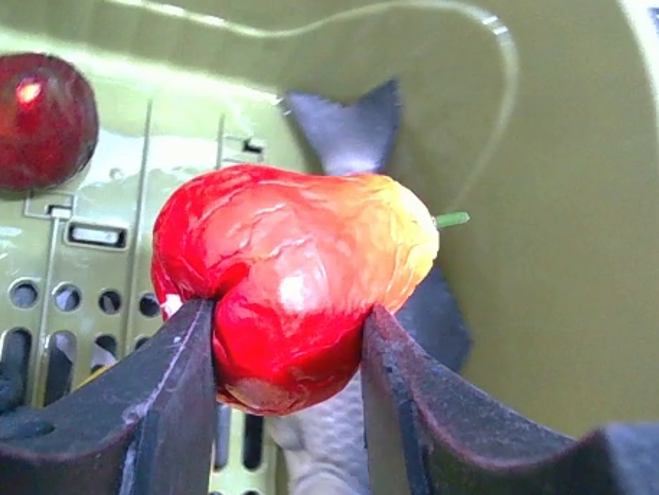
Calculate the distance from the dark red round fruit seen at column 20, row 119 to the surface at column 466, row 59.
My estimate is 15.2 cm.
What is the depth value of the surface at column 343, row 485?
It's roughly 22.8 cm from the lens.
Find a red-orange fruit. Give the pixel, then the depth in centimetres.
column 290, row 248, 12.7 cm
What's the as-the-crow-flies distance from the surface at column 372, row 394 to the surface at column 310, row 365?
Roughly 1.7 cm.
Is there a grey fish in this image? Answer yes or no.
yes
